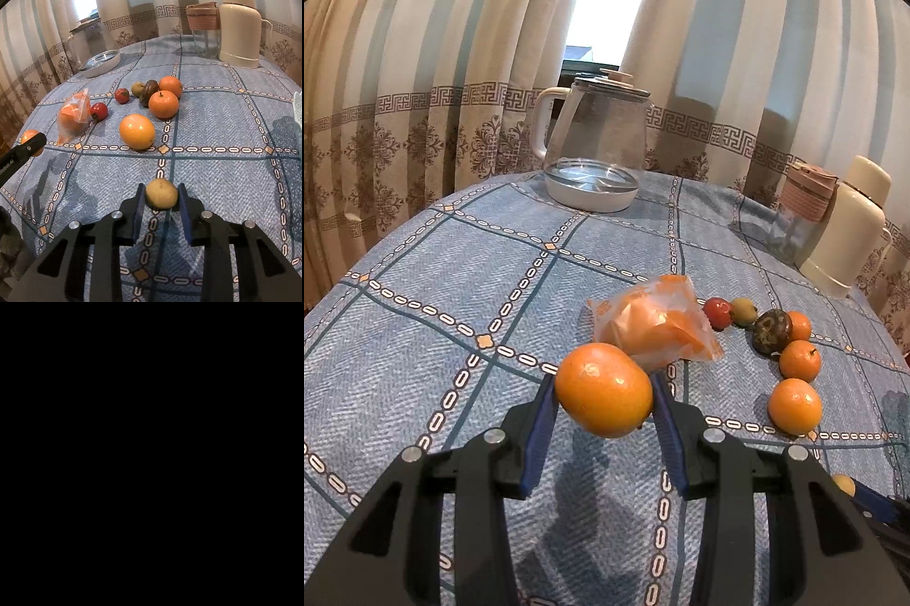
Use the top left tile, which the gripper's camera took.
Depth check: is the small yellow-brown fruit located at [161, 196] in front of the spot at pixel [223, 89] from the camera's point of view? Yes
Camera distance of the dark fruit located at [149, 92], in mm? 194 millimeters
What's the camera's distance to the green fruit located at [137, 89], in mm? 226 millimeters
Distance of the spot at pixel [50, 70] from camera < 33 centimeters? No
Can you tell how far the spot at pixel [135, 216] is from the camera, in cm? 7.9 centimeters
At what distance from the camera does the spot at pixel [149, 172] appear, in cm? 14.6 centimeters
